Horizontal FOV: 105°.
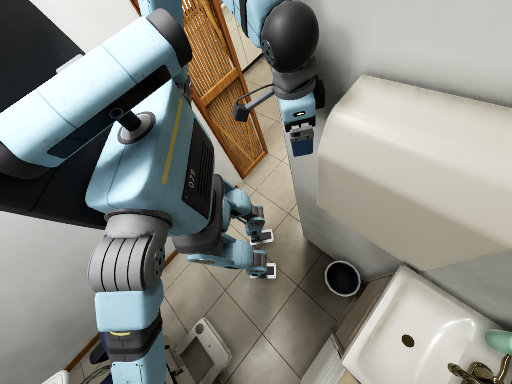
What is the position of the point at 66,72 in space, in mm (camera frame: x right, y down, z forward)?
(-295, -186, 307)

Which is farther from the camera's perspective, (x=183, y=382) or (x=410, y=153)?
(x=183, y=382)

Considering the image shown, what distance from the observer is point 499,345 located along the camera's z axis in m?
0.58

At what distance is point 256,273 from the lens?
1338 millimetres

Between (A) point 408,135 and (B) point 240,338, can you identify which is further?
(B) point 240,338

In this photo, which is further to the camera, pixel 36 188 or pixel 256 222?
pixel 256 222

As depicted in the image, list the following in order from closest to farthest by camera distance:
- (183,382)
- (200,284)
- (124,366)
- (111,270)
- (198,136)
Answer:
(111,270)
(124,366)
(198,136)
(183,382)
(200,284)

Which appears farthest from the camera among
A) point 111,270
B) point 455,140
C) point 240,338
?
point 240,338

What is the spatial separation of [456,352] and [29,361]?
2.54 metres

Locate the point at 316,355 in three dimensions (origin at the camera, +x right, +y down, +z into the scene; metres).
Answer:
(0.425, 1.150, 1.387)

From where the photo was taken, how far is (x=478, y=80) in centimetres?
24.4

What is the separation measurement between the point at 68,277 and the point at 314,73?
6.059 feet

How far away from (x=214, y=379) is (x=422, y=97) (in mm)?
1964

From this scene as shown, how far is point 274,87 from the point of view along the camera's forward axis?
319mm

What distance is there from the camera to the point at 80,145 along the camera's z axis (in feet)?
1.14

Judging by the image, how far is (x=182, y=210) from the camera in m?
0.48

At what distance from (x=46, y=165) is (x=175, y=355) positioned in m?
1.46

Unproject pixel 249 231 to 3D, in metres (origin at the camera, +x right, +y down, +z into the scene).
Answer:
(-0.049, 0.300, 1.497)

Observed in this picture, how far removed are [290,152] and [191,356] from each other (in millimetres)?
1777

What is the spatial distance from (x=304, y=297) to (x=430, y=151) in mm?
1596

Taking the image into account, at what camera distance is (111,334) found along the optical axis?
1.263 ft

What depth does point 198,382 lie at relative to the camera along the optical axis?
1.46 metres

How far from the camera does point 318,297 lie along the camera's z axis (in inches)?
60.64
